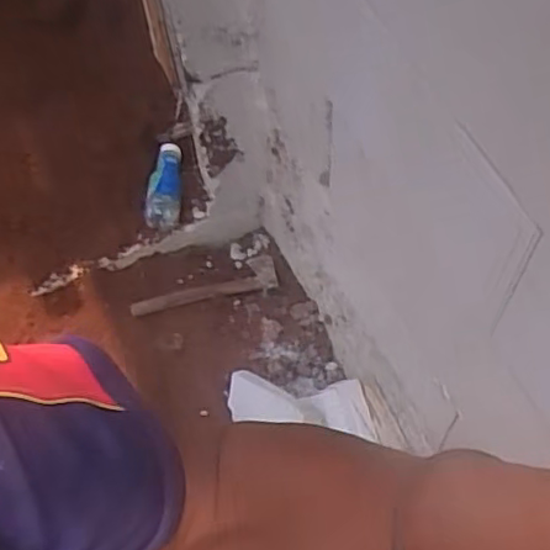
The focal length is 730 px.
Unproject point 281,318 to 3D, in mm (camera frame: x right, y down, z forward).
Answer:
(14, 84, 1384)

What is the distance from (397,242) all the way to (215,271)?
1.513 ft

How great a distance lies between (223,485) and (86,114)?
1284mm

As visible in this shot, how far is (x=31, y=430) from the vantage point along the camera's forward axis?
26.5 cm

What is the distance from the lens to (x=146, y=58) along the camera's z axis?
155.9cm

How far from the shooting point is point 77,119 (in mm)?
1482

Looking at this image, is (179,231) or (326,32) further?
(179,231)

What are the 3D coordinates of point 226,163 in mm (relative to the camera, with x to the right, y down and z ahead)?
(-82, -190, 1294)

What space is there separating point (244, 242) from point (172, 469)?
1193mm

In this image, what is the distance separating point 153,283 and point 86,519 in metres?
1.172

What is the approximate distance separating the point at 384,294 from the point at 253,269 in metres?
0.365

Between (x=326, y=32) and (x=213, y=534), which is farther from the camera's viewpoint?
(x=326, y=32)

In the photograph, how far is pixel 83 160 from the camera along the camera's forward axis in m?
1.394

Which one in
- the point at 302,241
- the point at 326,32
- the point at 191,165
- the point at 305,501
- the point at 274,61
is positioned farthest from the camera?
the point at 191,165

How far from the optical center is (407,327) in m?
1.163

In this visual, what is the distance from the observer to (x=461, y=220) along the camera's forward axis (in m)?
1.003

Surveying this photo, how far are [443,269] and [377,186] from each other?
15.6 centimetres

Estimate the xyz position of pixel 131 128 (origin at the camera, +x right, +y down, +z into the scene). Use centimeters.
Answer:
(-27.2, -27.5, 145.3)

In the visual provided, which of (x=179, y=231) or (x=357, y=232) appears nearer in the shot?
(x=357, y=232)

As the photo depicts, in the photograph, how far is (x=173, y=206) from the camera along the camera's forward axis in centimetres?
135.6

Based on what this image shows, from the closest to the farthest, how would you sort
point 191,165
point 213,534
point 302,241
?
point 213,534 < point 302,241 < point 191,165

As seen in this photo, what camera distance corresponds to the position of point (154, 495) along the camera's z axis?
0.926 feet

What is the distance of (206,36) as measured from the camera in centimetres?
109.7
